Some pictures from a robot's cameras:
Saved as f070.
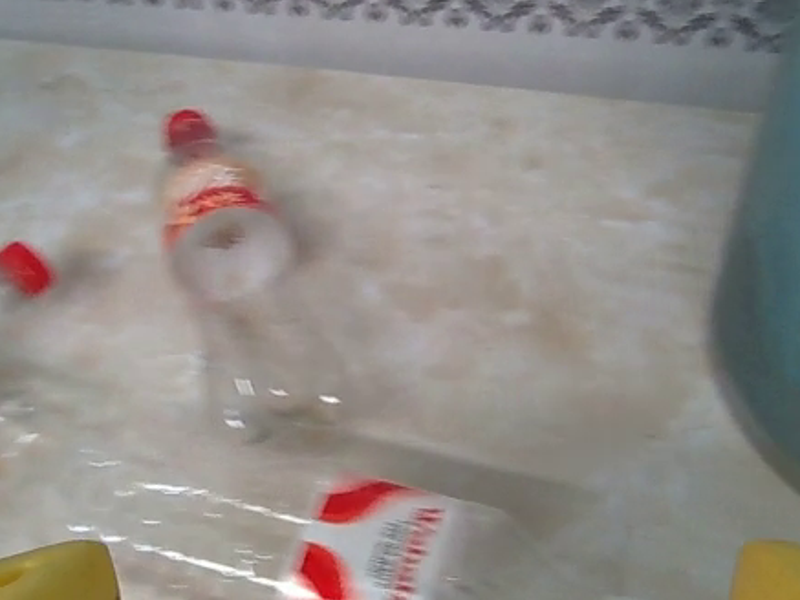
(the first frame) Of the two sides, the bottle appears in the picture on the left.
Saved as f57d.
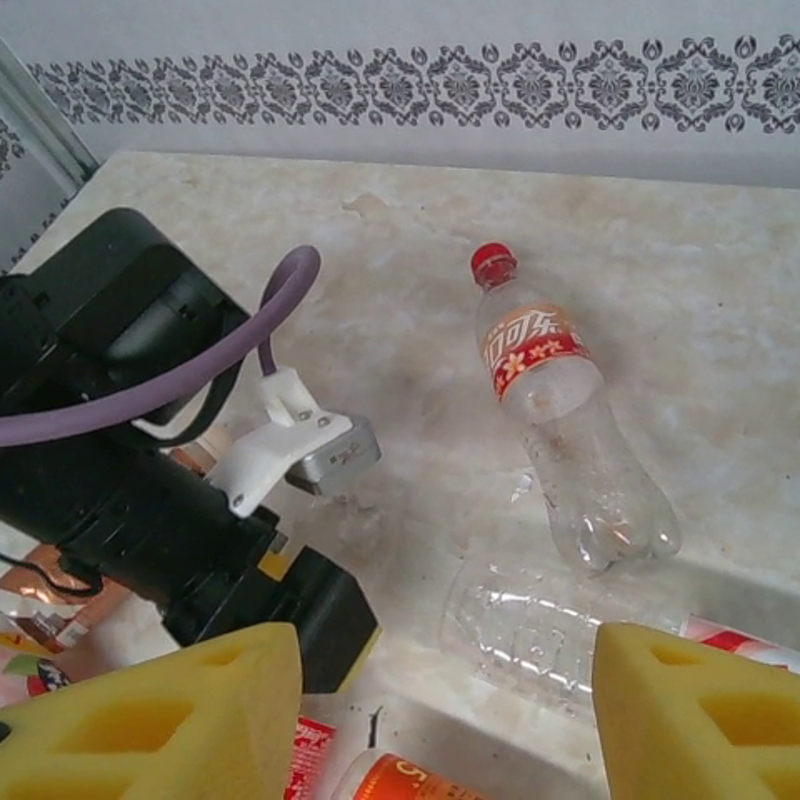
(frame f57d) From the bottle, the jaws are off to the left as seen in the photo.
